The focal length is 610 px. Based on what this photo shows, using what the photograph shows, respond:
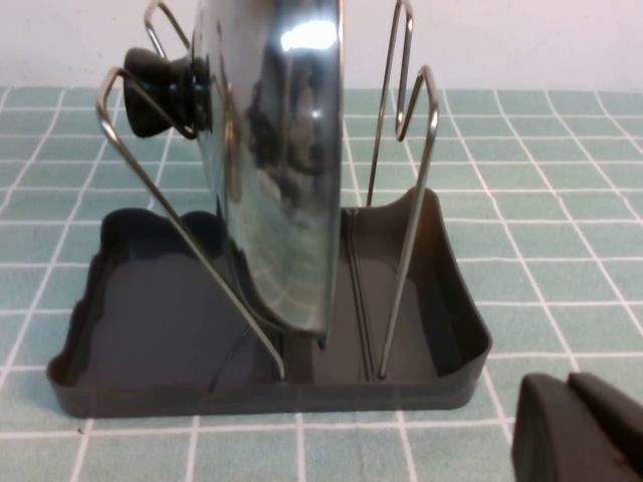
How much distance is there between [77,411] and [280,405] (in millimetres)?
120

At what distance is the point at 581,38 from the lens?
2.306 feet

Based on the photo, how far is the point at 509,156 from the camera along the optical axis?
24.47 inches

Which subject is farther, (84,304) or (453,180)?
(453,180)

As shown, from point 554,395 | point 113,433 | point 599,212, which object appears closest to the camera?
point 554,395

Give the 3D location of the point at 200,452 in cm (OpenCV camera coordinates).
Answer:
(-6.9, 11.5, 35.4)

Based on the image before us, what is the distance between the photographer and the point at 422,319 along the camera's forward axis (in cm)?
43.5

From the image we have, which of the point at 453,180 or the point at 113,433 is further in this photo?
the point at 453,180

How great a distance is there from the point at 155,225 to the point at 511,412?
28.5 cm

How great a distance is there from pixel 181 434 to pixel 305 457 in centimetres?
7.5

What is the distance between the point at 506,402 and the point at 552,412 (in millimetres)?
316

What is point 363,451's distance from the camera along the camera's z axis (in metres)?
0.36

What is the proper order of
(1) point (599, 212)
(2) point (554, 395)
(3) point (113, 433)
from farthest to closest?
(1) point (599, 212) > (3) point (113, 433) > (2) point (554, 395)

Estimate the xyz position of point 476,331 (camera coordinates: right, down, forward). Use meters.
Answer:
(0.100, 0.049, 0.388)

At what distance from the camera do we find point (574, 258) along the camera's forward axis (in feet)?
1.67

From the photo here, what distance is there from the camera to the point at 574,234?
53.2cm

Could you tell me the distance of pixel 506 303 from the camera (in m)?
0.46

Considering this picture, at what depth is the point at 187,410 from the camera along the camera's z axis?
0.37 meters

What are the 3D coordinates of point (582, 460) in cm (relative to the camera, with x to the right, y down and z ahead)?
(3.6, 2.8, 8.4)

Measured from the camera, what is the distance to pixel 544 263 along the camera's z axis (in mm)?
499

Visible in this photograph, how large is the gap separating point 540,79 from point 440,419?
50.7 centimetres

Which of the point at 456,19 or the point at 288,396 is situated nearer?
the point at 288,396

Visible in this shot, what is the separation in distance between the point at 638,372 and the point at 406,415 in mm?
169
